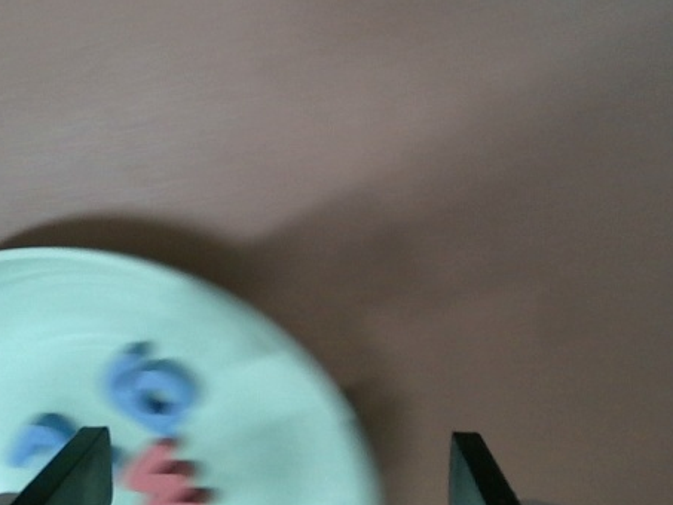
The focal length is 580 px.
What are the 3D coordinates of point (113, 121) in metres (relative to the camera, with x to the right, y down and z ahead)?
(-0.074, -0.043, 0.186)

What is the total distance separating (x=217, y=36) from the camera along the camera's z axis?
7.00 inches

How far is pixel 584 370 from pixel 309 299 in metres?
0.102

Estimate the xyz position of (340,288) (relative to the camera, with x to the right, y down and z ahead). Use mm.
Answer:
(1, 13, 202)

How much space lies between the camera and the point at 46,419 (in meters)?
0.215

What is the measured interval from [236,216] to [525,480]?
0.488ft

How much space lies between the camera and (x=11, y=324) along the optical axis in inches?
7.99

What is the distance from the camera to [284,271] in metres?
0.200

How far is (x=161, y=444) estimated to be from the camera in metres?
0.214

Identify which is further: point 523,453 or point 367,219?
point 523,453

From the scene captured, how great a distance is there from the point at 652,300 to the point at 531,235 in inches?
1.94

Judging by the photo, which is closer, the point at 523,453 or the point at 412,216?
the point at 412,216

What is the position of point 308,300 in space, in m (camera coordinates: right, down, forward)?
(-0.010, 0.017, 0.203)

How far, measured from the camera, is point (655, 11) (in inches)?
6.79

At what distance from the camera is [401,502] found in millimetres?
229

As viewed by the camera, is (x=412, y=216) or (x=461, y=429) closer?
(x=412, y=216)

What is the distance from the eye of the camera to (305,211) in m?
0.194

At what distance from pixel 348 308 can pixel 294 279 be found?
2.1 cm

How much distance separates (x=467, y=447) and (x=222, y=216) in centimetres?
10.7

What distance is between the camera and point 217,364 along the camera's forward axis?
204 mm

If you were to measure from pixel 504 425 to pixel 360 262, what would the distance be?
0.084 metres
